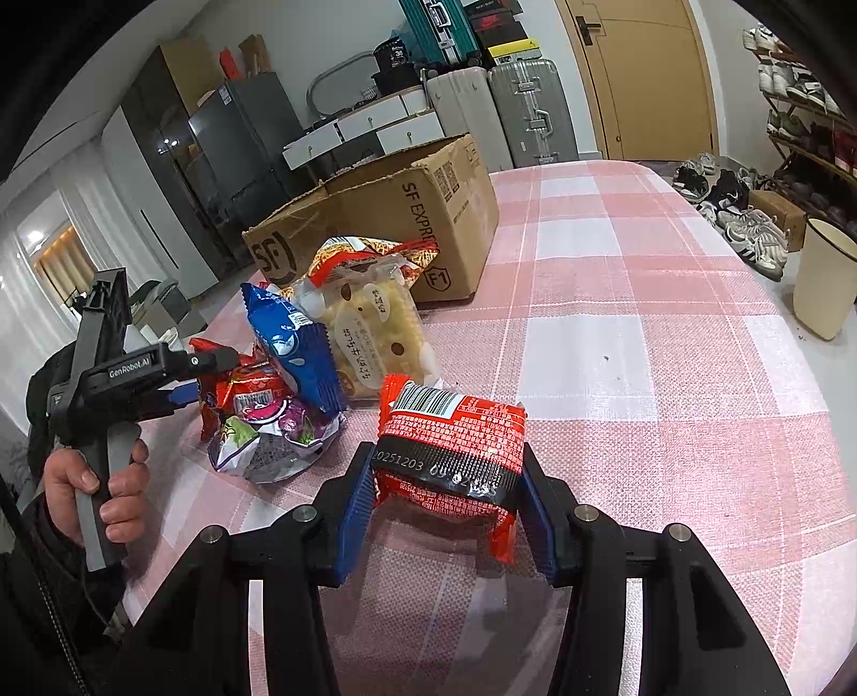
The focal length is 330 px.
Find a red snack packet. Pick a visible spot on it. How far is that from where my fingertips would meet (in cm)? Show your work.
Where the fingertips would meet: pixel (445, 460), depth ≈ 12.9 cm
Red snack packet: pixel (450, 447), depth ≈ 10.1 cm
Forward = object depth - fingertip depth = 10.1 - 12.9 = -2.8 cm
Right of the fingertips ≈ 0.1 cm
Down from the fingertips ≈ -1.2 cm
Total distance = √(forward² + right² + down²) = √((-2.8)² + 0.1² + (-1.2)²) = 3.0 cm
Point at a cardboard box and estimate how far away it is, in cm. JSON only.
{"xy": [407, 214], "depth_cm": 21.4}
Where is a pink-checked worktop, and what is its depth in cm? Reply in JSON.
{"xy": [616, 332], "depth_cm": 19.1}
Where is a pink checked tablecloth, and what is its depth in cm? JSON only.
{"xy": [643, 332], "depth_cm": 18.3}
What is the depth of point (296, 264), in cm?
28.0
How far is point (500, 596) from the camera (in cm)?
11.4
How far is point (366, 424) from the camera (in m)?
0.208
